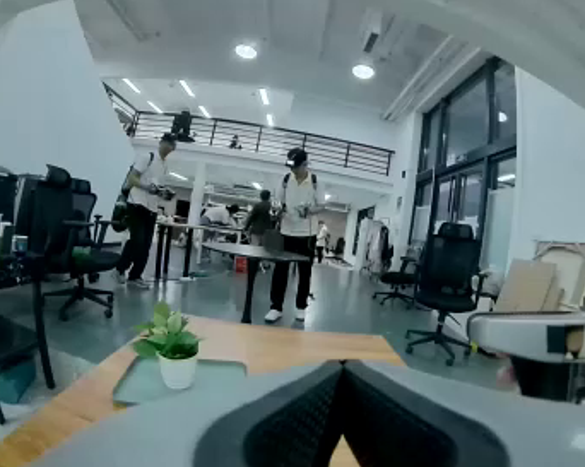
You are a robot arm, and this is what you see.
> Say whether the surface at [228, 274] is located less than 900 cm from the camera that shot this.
Yep
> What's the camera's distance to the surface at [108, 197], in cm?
433.9 cm
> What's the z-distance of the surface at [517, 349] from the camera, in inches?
5.6 in
